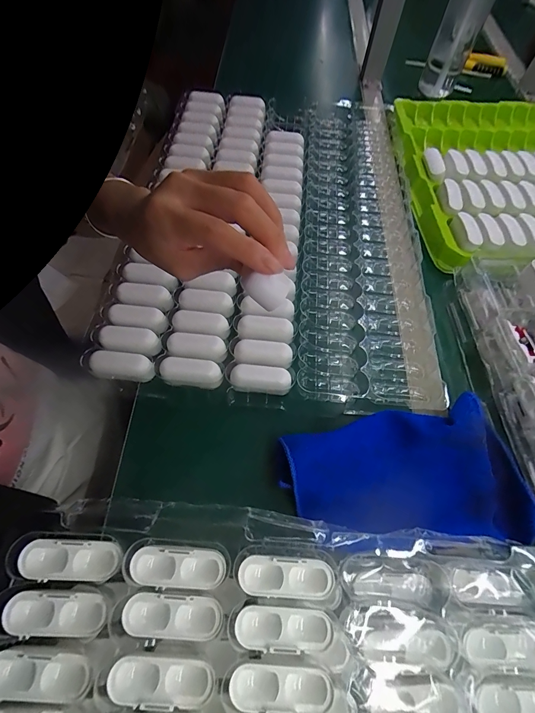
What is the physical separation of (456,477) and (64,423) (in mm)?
407

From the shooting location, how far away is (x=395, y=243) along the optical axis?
479mm

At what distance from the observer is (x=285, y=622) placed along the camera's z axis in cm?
22.7

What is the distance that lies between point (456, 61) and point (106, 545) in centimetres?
110.2

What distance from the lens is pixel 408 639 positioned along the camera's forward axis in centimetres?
24.3

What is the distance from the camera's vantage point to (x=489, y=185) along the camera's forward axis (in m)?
0.52

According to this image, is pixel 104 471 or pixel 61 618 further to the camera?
pixel 104 471

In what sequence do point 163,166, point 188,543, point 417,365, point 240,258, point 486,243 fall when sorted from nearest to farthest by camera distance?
point 240,258
point 188,543
point 417,365
point 486,243
point 163,166

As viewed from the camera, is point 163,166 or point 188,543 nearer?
point 188,543

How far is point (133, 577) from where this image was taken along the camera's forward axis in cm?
23.1

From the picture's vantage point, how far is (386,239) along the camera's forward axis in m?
0.48

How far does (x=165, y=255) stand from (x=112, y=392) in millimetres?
285

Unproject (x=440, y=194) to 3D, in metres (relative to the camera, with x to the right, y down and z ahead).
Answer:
(0.271, -0.253, 0.516)

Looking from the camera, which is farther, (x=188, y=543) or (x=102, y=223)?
(x=102, y=223)

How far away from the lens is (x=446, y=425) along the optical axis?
31.1cm

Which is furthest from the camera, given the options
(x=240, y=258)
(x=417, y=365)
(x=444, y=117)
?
(x=444, y=117)

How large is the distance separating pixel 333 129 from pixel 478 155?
251 mm

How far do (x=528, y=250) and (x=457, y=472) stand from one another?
1.104ft

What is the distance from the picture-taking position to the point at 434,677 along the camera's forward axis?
235 mm

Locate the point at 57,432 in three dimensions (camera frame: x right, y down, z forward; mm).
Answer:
(-229, 83, 360)

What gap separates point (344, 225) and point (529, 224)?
10.40 inches

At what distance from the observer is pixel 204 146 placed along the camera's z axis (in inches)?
20.78

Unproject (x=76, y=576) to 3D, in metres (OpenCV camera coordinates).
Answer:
(-0.132, 0.152, 0.228)
